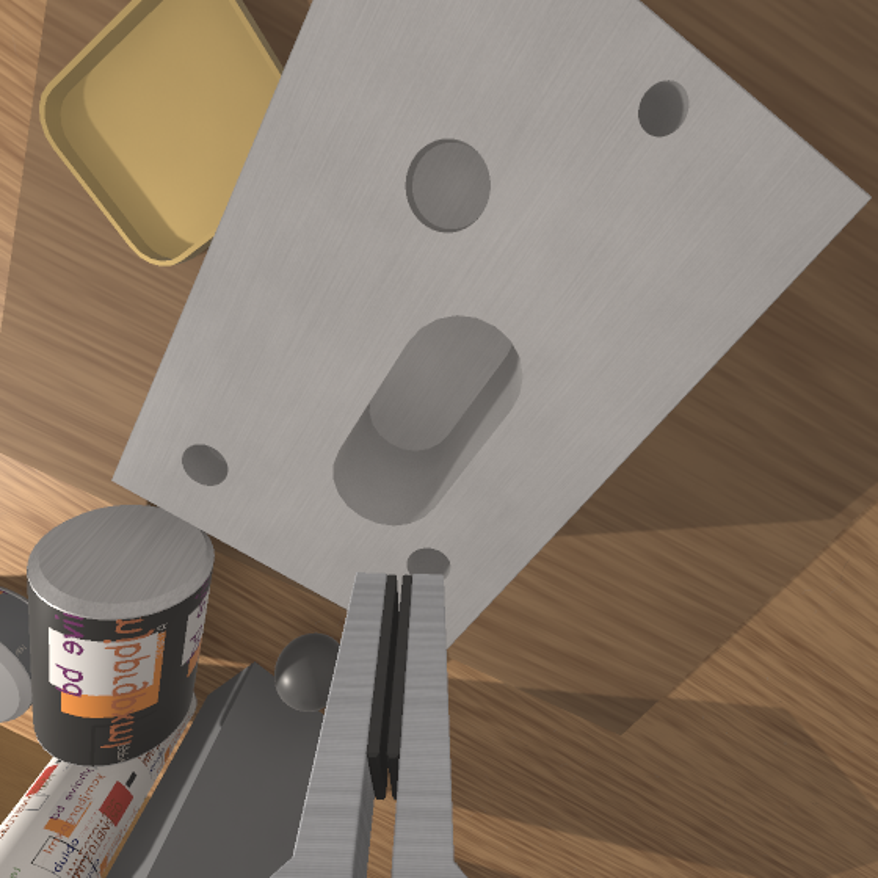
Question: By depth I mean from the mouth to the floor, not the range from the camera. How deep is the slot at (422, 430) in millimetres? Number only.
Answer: 57

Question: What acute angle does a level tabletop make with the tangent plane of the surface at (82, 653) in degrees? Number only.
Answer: 7

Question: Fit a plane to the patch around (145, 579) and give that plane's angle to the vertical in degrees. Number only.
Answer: 0

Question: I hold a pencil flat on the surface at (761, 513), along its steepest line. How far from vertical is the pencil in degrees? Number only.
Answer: 90

